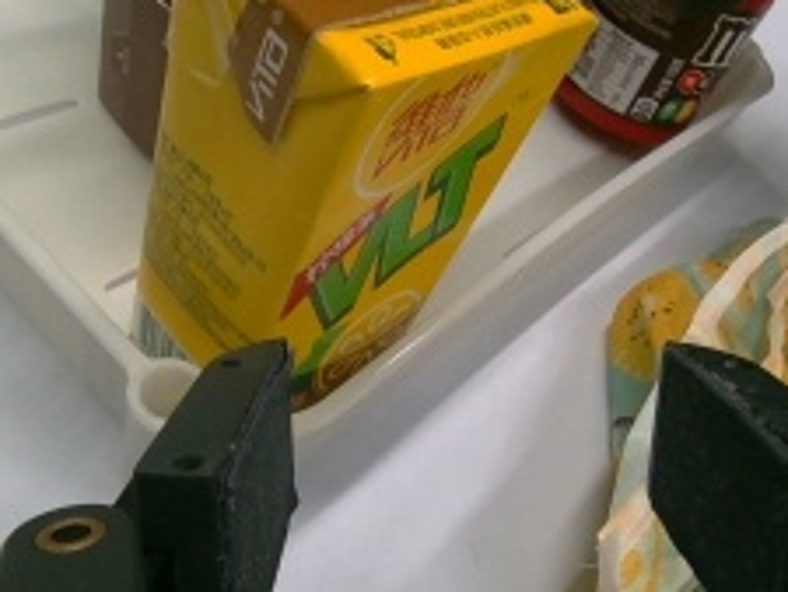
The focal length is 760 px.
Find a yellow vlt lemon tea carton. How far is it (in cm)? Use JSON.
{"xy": [365, 82], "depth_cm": 10.4}
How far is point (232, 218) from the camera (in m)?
0.134
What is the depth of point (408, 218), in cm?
15.5
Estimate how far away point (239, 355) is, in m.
0.099
